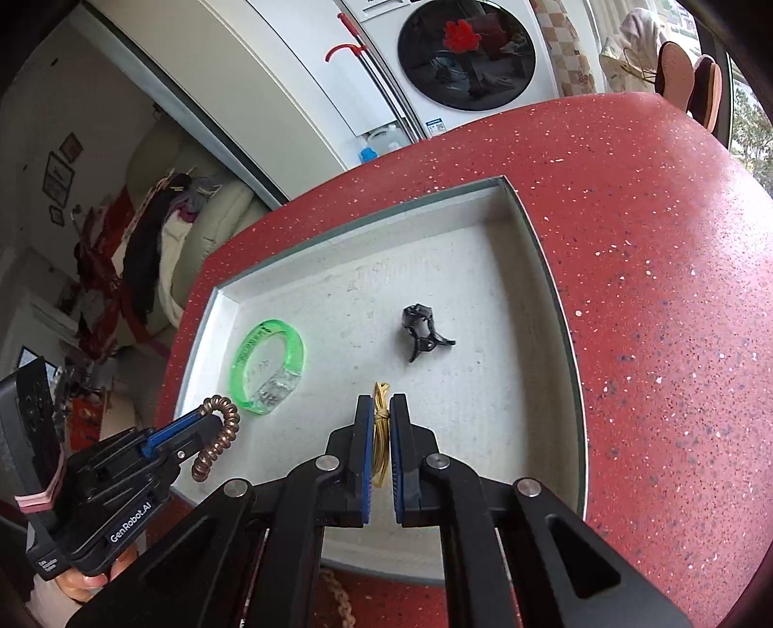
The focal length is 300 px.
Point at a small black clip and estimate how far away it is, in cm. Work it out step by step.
Position in the image: (417, 312)
Endpoints: (413, 305), (431, 350)
Span in the image = √((431 - 413)² + (350 - 305)²) = 48 px
True span ≈ 2.6 cm
Depth = focal length · true span / span in the image = 300 · 2.6 / 48 = 16.2 cm
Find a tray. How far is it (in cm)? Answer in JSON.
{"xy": [500, 400], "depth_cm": 13.4}
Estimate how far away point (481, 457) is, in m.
0.12
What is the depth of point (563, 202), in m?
0.17
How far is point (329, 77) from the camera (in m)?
0.80
